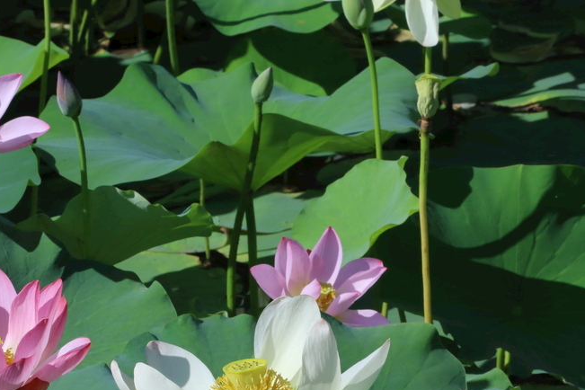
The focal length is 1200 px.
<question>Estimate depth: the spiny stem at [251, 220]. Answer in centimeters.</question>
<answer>around 154.8 cm</answer>
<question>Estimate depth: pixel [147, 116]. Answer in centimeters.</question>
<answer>around 172.4 cm</answer>
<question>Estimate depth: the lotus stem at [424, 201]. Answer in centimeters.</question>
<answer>around 120.0 cm</answer>
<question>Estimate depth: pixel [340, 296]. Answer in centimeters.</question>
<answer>around 122.8 cm</answer>
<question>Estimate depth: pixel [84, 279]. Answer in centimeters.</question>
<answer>around 127.3 cm</answer>
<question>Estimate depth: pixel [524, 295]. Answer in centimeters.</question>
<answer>around 136.8 cm</answer>
